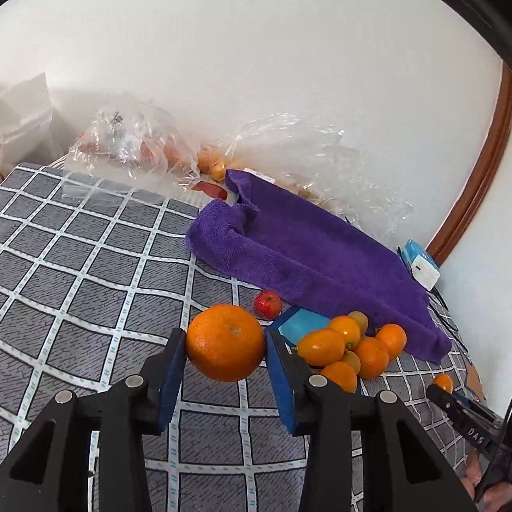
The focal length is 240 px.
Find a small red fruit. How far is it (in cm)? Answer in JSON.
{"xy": [267, 303], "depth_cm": 18.9}
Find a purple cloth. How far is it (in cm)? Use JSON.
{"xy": [273, 240], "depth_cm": 29.1}
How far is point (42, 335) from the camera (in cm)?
11.5
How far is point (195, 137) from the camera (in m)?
0.426
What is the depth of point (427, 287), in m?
0.440
